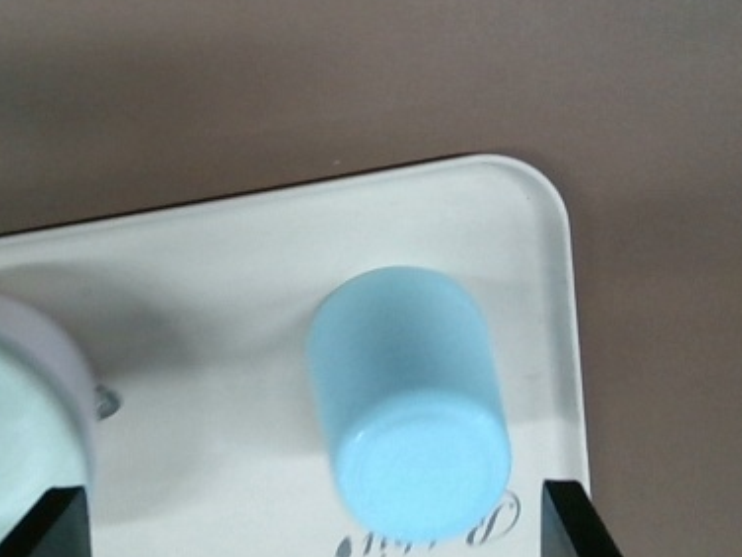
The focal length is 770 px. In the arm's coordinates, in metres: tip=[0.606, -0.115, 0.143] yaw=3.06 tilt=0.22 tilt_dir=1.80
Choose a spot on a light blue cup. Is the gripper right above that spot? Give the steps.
Light blue cup: pixel (403, 372)
Going straight down, the gripper lands at: (314, 256)
Error right in the picture ≈ 0.027 m
Error up in the picture ≈ -0.011 m
Picture right, in the arm's axes = (cos(yaw), sin(yaw)) = (cos(3.06), sin(3.06)) = (-0.997, 0.082)
Picture up, in the arm's axes = (-sin(yaw), cos(yaw)) = (-0.082, -0.997)
Move = error right × picture right + error up × picture up = 0.027 × (-0.997, 0.082) + (-0.011) × (-0.082, -0.997) = (-0.026, 0.013) m
Goal = tip + move = (0.606, -0.115) + (-0.026, 0.013) = (0.580, -0.102) m
Length of the move = √((-0.026)² + 0.013²) = 0.029 m
Lined up (within 0.02 m)? 0.029 ≥ 0.02, so no
